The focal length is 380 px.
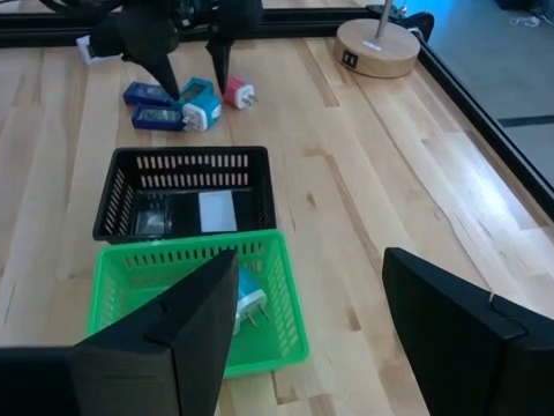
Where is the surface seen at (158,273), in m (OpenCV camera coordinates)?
(-0.104, 0.057, 0.333)

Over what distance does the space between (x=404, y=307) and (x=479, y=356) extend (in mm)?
28

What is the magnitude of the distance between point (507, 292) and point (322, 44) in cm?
49.5

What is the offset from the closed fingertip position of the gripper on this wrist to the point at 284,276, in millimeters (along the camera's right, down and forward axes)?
(-7, 38, 199)

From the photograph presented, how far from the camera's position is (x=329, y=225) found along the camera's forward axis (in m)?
0.41

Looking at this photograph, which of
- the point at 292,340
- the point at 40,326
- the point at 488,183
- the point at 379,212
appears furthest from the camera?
the point at 488,183

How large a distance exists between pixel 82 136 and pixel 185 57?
222mm

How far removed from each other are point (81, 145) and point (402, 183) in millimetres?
393

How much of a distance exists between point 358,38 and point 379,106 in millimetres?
143

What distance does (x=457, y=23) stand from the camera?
9.039ft

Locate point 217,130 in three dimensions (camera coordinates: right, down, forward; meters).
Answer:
(-0.077, -0.102, 0.494)

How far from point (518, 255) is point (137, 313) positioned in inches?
17.23

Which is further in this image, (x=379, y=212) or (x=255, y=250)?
(x=379, y=212)

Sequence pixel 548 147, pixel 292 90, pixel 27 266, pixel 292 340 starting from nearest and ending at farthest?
pixel 292 340 < pixel 27 266 < pixel 292 90 < pixel 548 147

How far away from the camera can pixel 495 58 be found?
2.45m

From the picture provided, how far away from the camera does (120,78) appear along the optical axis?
0.55 metres

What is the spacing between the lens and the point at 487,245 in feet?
1.32

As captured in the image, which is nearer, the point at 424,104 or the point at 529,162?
the point at 529,162

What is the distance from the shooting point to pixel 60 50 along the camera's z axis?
585 millimetres

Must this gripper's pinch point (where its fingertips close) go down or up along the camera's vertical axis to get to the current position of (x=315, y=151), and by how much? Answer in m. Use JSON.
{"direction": "up", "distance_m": 0.089}

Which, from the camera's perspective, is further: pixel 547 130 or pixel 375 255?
pixel 547 130

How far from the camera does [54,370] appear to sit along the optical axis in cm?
3.6

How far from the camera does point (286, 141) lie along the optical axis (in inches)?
19.23

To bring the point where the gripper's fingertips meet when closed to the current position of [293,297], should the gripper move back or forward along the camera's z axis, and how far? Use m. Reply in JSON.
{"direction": "forward", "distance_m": 0.183}

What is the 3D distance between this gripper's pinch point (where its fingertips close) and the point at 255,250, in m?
0.23

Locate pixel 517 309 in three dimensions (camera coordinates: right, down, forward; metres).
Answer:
(0.045, 0.019, 0.068)

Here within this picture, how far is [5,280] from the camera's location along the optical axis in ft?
1.12
